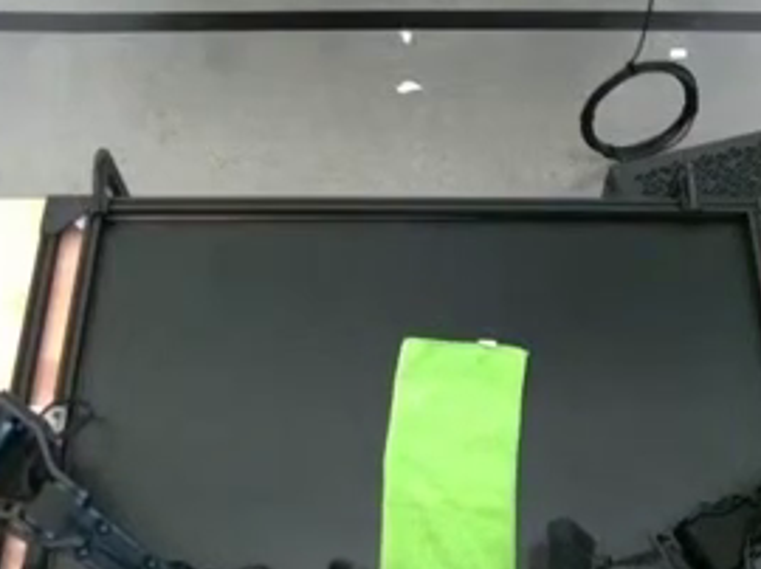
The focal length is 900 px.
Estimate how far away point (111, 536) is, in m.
0.707
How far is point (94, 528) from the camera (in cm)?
69.5
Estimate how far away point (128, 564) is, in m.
0.724
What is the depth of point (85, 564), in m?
0.697
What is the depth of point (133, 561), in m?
0.727
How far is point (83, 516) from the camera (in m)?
0.686
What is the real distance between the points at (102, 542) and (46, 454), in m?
0.082
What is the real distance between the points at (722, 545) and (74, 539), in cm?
54.7
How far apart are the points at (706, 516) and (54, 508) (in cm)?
55.0
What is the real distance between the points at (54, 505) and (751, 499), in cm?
56.5
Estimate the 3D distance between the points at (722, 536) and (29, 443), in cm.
67.6
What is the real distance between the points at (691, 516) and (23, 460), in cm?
65.3
